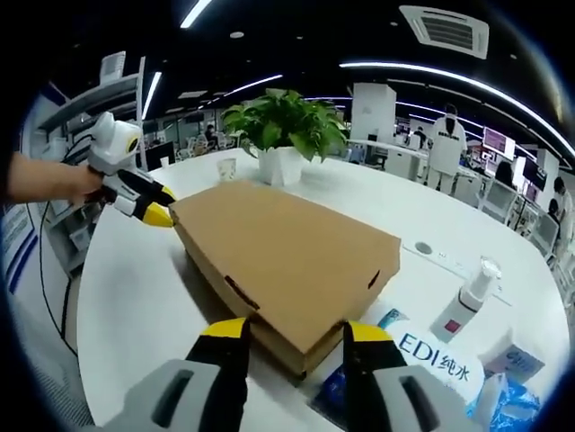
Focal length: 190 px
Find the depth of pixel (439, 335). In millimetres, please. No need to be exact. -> 134 millimetres, roughly.
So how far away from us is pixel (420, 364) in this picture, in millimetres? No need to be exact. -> I'd say 90 millimetres.
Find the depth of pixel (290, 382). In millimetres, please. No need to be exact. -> Estimated at 137 millimetres.
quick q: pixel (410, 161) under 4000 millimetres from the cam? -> yes
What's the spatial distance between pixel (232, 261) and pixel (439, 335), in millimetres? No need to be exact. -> Roughly 217 millimetres in a straight line.
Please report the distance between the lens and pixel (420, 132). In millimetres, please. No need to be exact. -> Pixel (420, 132) sits about 3971 millimetres away.
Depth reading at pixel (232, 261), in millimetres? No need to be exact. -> 140 millimetres.
